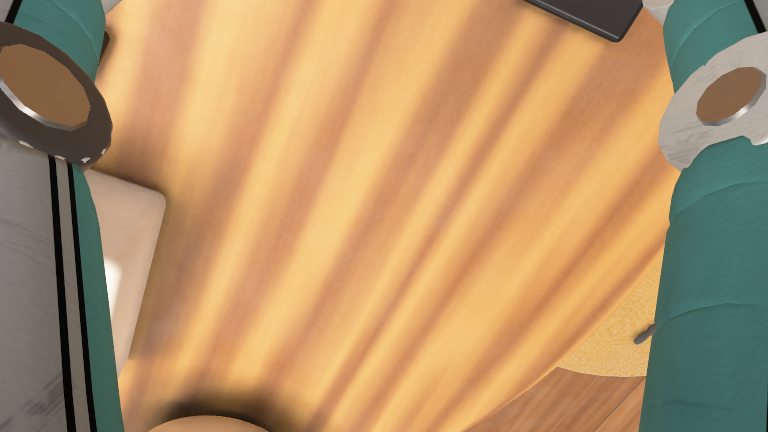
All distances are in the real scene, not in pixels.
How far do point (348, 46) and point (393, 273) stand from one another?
174 millimetres

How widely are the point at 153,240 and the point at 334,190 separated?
13.0 cm

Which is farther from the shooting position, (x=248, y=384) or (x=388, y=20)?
(x=248, y=384)

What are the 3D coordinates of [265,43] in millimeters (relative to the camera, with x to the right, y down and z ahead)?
(-71, -104, 340)

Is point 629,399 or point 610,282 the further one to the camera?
point 629,399

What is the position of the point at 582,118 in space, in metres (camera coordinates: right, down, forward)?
(0.128, -0.063, 0.365)

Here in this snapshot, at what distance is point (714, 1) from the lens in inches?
2.82

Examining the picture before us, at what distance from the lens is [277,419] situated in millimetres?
520

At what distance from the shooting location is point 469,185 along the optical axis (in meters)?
0.39

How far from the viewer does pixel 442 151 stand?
0.38m

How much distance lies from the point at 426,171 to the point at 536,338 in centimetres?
18.2

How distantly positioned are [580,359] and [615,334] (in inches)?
3.52

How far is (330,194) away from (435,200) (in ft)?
0.24

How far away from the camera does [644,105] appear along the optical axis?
1.183 feet

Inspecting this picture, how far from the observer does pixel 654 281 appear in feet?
3.41

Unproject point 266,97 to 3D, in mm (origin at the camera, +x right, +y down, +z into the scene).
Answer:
(-74, -75, 358)

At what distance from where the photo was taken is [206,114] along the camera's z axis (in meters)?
0.36

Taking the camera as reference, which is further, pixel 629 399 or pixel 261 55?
pixel 629 399

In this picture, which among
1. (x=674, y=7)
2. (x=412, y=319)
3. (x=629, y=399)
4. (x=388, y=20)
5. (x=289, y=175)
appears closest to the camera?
(x=674, y=7)

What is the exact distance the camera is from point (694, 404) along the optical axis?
0.146 ft

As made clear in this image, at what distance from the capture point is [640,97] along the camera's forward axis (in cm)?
35.8

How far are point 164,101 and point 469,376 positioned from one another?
1.075ft

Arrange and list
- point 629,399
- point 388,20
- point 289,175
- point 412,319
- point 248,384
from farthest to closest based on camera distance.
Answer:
point 629,399, point 248,384, point 412,319, point 289,175, point 388,20
